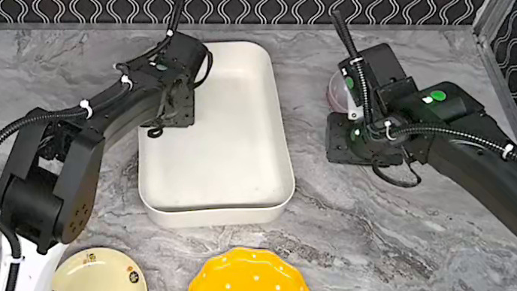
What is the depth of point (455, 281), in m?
0.885
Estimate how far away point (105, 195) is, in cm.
97.7
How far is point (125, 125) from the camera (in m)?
0.689
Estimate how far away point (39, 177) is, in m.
0.608
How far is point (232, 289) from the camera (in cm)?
86.2
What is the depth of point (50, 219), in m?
0.585
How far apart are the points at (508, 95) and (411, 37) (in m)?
0.231
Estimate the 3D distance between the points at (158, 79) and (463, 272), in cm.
58.5
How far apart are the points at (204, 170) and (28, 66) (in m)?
0.438
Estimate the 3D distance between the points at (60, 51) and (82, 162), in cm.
64.4
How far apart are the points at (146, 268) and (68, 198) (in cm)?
36.7
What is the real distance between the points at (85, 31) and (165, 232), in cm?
49.4
